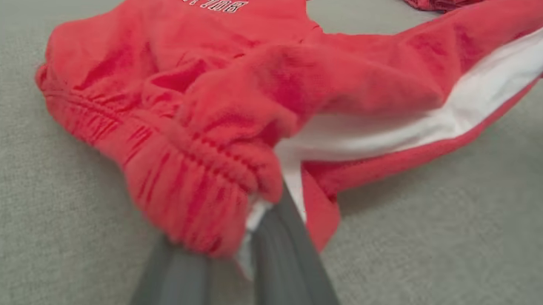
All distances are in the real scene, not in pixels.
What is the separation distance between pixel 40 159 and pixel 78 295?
0.247 feet

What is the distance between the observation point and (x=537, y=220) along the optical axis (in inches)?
8.57

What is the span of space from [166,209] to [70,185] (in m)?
0.128

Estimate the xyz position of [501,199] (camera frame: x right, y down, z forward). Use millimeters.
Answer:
(131, 26, 221)

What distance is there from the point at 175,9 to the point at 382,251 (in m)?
0.167

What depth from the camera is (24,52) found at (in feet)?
0.790

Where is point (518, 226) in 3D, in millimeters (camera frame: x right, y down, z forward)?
(134, 39, 211)

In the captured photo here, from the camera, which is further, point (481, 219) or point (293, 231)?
point (481, 219)

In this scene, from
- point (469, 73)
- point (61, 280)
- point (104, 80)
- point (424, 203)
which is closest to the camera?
point (61, 280)

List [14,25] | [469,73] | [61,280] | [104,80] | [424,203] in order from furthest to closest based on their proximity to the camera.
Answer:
[14,25]
[424,203]
[469,73]
[104,80]
[61,280]

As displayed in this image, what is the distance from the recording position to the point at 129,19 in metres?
0.190

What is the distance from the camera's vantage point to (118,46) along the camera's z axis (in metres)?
0.174

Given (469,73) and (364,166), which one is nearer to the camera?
(364,166)

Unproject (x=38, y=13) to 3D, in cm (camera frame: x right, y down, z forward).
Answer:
(-36.7, -21.8, 52.6)

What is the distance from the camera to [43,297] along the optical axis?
136 mm

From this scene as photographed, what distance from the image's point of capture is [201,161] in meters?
0.068

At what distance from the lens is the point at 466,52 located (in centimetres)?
18.1

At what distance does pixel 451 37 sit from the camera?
6.86 inches

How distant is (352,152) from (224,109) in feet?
0.261

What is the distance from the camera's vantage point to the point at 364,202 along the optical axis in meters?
0.198

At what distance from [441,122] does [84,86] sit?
0.161m

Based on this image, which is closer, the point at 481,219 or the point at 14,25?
the point at 481,219

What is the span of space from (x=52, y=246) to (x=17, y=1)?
530mm
